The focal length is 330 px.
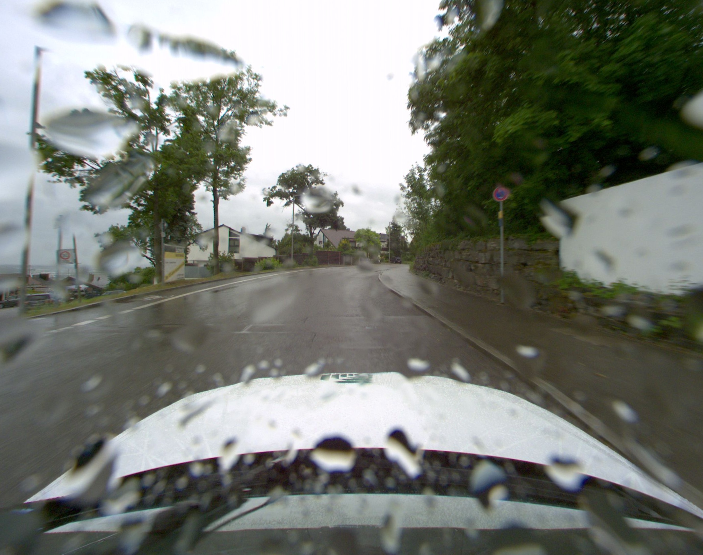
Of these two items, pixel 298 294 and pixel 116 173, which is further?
pixel 116 173

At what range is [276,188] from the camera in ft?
137

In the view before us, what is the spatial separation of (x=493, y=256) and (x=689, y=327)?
6289 mm

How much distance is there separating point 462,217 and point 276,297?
1041cm

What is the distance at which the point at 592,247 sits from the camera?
792cm

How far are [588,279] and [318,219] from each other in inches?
1393

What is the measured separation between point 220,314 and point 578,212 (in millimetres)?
9512

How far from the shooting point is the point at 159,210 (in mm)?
15561

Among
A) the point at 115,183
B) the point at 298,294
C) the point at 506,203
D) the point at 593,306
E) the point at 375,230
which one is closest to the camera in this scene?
the point at 593,306

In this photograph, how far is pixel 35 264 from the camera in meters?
14.0

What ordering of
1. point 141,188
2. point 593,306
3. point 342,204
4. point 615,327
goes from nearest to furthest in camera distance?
1. point 615,327
2. point 593,306
3. point 141,188
4. point 342,204

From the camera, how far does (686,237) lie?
5.83 m

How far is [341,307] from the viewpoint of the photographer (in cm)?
940

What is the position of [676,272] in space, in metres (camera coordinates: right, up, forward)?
(5.82, 0.10, 6.02)

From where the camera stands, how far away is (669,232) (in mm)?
6109

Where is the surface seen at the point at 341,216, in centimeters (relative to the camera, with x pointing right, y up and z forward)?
(-144, 793, 4230)

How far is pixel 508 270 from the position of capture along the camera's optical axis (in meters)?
9.63

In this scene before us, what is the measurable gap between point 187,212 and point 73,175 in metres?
16.1

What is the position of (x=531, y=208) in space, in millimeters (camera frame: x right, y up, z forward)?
(5665, 2180, 10287)

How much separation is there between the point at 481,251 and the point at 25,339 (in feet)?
39.5

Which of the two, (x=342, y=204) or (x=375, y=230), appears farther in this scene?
(x=375, y=230)

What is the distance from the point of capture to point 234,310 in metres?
8.91

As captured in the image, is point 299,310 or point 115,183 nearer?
point 299,310
